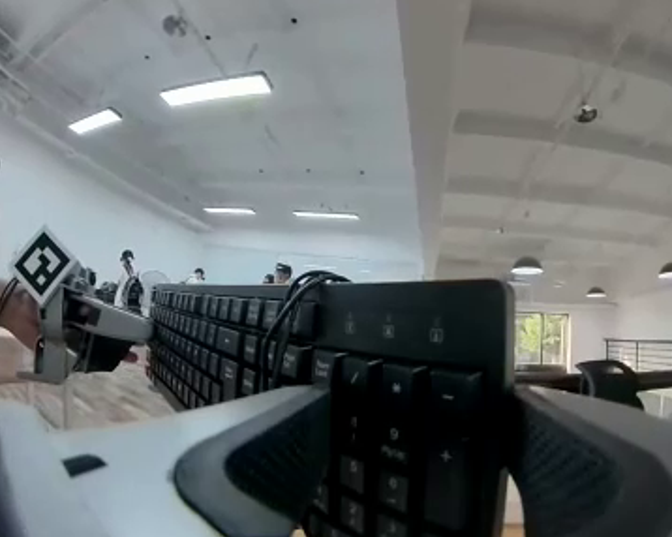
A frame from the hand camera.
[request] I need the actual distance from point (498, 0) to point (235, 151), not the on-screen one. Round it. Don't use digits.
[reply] Four hundred thirty-eight centimetres
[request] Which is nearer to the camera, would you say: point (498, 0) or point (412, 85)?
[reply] Point (412, 85)
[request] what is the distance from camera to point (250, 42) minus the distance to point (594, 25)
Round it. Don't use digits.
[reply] One hundred thirty-five centimetres
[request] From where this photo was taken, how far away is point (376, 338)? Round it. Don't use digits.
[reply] Eleven centimetres
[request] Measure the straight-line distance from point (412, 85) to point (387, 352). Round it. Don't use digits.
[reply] One hundred twenty-six centimetres
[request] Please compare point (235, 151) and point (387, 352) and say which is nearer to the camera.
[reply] Point (387, 352)
